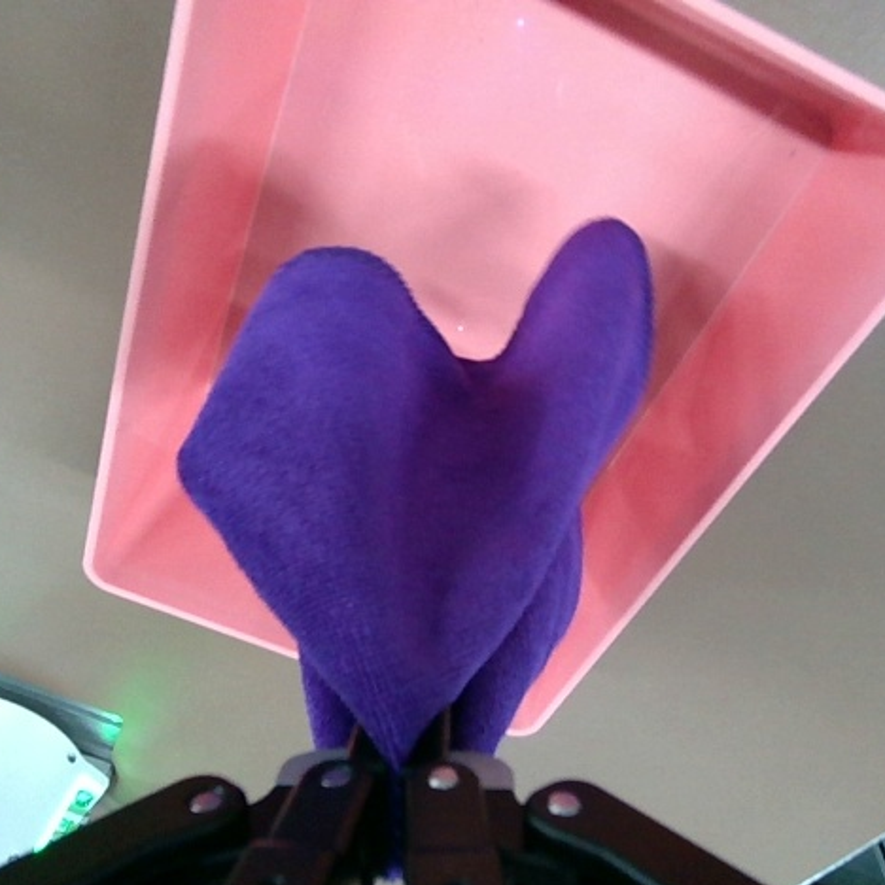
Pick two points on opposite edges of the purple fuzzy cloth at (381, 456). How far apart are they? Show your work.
Actual span: about 9.9 cm
Edges: (206, 402), (580, 518)
Apparent span = sqrt((580 - 206)^2 + (518 - 402)^2) = 392 px
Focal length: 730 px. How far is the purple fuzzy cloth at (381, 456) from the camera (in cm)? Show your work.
Distance = focal length * actual span / apparent span = 730 * 9.9 / 392 = 18.4 cm
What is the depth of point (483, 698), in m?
0.172
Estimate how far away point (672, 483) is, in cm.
34.0
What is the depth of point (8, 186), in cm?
35.1
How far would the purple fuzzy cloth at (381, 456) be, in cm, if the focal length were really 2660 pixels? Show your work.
Distance = focal length * actual span / apparent span = 2660 * 9.9 / 392 = 67.2 cm
